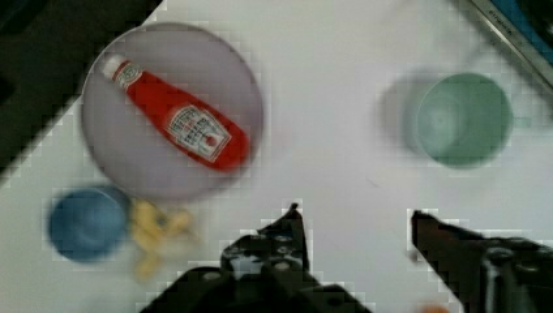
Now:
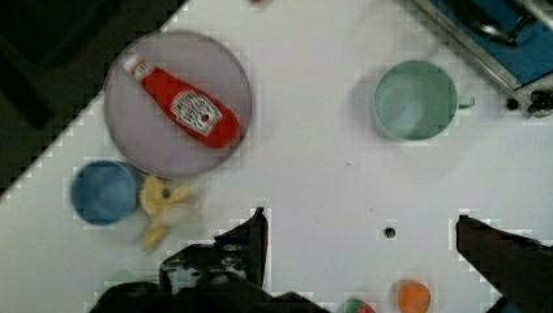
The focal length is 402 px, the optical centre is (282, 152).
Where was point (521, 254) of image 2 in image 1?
on the gripper
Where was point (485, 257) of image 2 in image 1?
on the gripper
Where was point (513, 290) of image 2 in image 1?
on the gripper
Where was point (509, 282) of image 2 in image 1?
on the gripper
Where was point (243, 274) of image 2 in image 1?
on the gripper
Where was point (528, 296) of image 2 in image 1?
on the gripper
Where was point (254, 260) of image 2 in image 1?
on the gripper
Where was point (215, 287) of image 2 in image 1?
on the gripper
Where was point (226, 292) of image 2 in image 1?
on the gripper
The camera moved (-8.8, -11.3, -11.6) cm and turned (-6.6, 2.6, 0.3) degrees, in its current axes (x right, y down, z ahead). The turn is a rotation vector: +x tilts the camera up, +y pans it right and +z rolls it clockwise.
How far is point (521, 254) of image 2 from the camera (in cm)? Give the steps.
Match in image 1: it moves with the camera, so can't triangulate
Estimated depth ≈ 12.8 cm
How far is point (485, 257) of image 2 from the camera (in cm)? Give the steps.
Match in image 1: it moves with the camera, so can't triangulate
Estimated depth ≈ 15.1 cm
